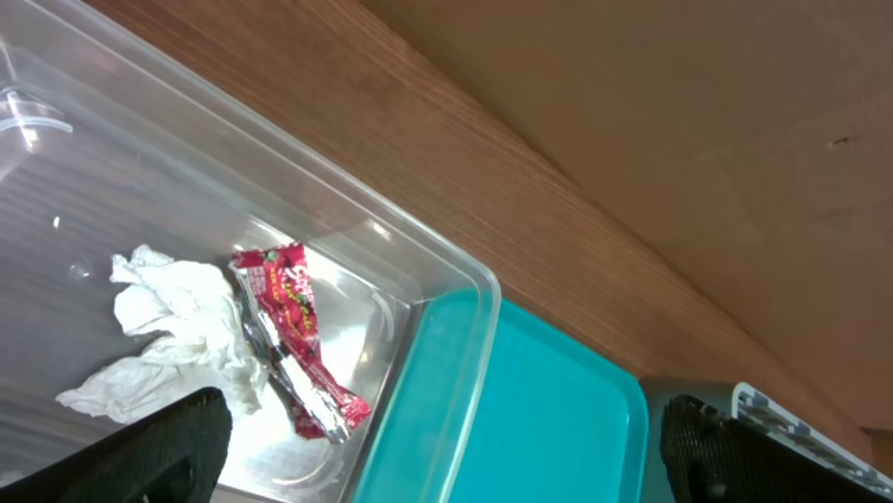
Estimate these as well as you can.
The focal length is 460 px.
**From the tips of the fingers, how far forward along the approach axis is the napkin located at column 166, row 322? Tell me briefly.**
Looks like 149mm.

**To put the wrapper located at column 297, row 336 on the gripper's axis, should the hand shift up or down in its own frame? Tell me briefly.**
The gripper should go down.

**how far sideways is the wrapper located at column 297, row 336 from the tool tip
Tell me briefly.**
Around 94mm to the left.

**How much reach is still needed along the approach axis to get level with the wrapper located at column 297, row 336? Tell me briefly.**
162mm from the fingertips.

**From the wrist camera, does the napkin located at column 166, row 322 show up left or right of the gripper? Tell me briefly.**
Going by the photo, left.

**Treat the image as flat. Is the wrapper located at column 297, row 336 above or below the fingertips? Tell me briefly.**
In the image, the wrapper located at column 297, row 336 is above the fingertips.

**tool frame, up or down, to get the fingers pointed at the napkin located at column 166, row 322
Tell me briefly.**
Go down.

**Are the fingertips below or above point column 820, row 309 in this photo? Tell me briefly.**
The fingertips appear below point column 820, row 309 in the photo.

